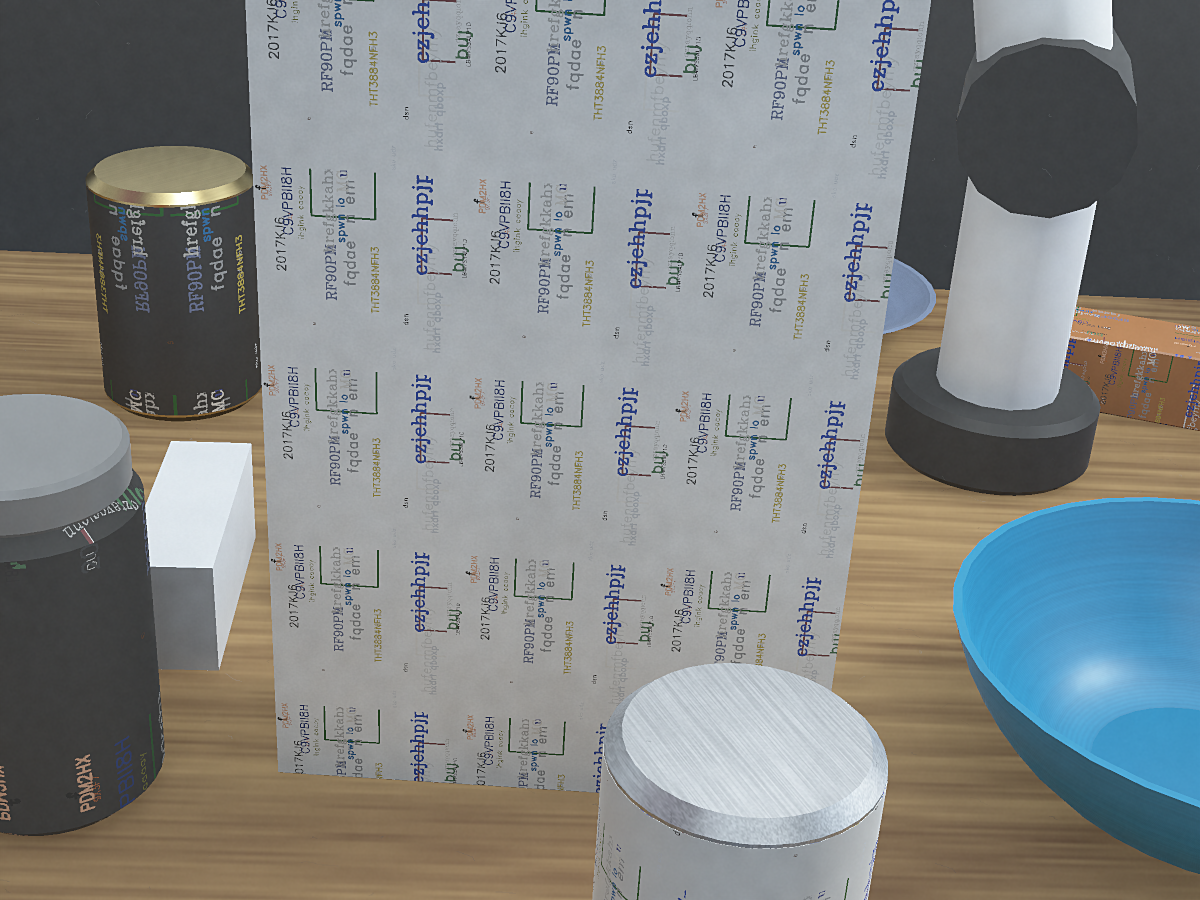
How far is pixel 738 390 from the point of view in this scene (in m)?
0.487

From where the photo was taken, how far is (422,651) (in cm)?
53.3

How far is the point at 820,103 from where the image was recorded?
44.7 centimetres

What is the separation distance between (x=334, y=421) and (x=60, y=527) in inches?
3.26

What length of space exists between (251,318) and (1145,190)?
1.925ft

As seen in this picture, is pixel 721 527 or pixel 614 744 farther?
pixel 721 527

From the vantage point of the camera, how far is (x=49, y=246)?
1059 millimetres

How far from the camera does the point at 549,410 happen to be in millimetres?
492

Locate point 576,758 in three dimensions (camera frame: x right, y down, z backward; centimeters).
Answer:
(-0.8, 10.1, -55.0)

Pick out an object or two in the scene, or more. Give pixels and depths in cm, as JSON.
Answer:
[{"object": "can", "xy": [175, 281], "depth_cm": 74.0}]

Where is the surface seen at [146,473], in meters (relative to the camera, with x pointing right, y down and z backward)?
(-0.197, 0.010, -0.731)

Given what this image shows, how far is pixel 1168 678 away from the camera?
24.48 inches

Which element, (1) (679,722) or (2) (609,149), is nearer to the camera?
(1) (679,722)

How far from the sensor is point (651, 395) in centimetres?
48.9

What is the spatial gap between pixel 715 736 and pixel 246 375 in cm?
45.0

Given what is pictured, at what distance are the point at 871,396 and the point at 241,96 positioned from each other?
2.095 feet

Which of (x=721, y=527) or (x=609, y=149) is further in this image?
(x=721, y=527)

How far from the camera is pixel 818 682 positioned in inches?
21.00
